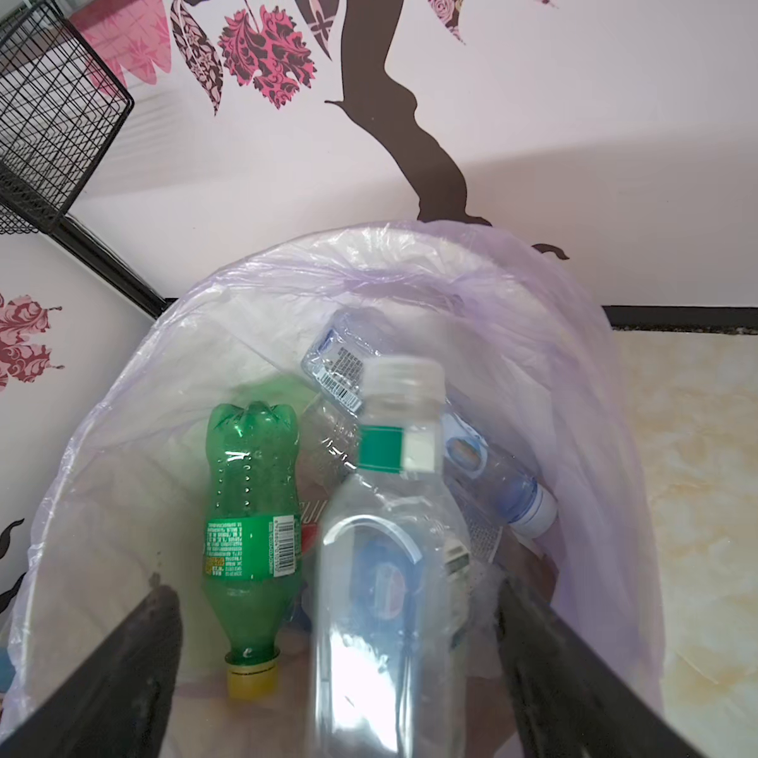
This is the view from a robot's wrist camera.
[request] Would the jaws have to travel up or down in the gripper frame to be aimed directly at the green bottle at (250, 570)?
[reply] down
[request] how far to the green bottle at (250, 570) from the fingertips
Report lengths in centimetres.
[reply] 18.2 cm
